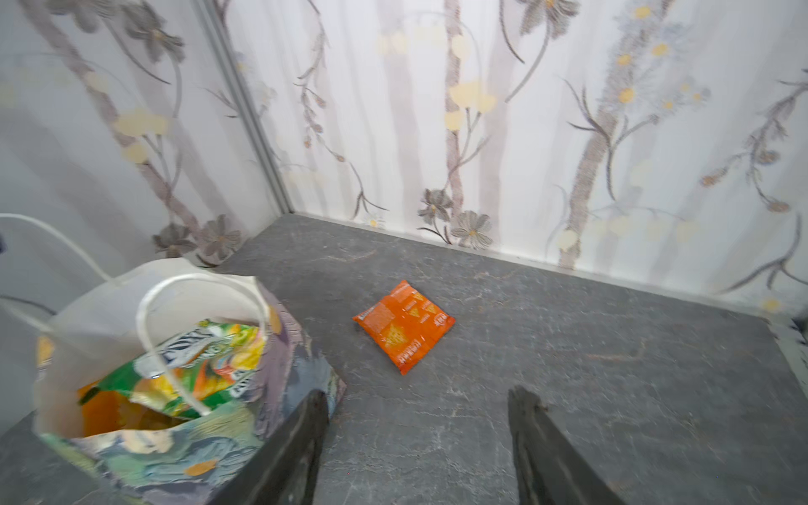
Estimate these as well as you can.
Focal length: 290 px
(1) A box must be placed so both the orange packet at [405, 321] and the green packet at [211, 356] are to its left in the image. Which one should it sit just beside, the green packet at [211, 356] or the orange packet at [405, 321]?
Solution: the orange packet
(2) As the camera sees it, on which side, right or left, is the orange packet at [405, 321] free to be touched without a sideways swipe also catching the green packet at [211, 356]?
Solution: right
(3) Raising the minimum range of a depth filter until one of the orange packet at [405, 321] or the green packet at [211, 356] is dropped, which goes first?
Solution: the green packet
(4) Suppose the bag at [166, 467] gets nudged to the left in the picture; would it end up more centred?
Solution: no
